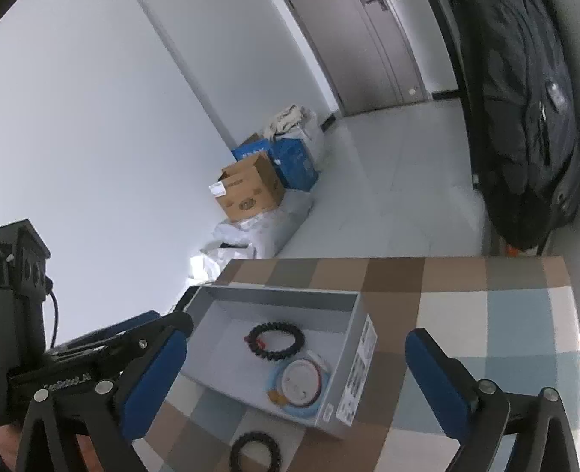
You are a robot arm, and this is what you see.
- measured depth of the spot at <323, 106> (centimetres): 217
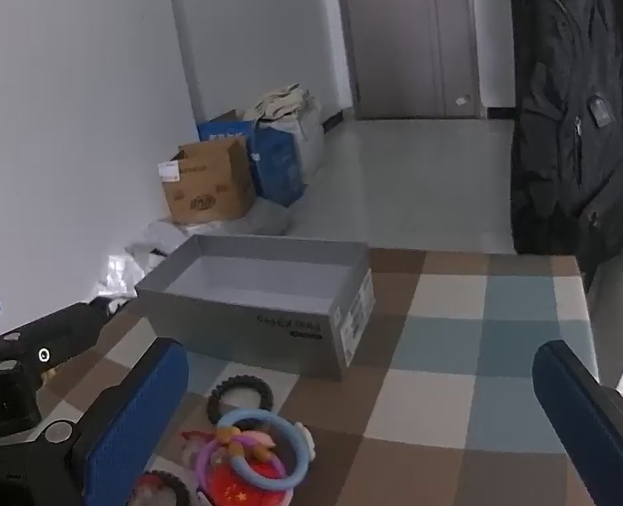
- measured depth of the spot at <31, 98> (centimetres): 85
